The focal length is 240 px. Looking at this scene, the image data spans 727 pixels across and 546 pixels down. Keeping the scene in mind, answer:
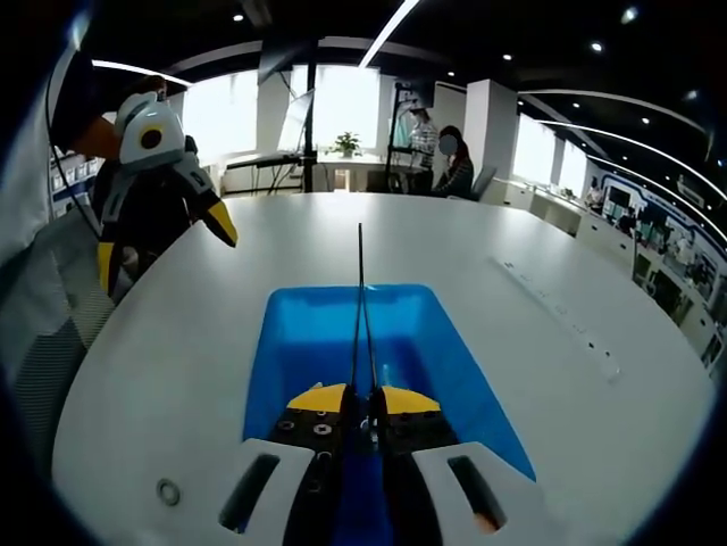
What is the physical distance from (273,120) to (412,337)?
4.416 metres

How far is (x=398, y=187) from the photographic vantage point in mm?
2275

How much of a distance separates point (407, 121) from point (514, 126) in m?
2.920

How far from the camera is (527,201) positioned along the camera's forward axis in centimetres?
234.3

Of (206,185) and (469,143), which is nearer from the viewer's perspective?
(206,185)

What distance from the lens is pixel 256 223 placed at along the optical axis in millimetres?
447

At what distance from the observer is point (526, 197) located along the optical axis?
234.3 cm

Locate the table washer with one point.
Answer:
(167, 493)

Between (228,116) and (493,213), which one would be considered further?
(228,116)

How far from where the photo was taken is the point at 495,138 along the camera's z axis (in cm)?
300.5

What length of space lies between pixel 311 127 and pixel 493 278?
86.7 centimetres

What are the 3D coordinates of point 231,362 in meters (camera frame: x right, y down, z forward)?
(-0.110, 0.068, 0.166)

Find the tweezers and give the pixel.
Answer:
(362, 295)

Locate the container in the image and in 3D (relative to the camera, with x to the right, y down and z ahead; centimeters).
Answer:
(329,340), at (-2.9, 5.0, 19.0)

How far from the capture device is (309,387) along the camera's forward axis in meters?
0.156

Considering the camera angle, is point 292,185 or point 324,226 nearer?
point 324,226

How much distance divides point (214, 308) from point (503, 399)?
287 mm

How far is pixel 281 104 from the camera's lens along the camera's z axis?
3.094 metres

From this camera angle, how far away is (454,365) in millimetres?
136

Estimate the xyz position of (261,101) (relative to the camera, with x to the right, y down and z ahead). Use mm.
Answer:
(-1782, -3062, 2999)
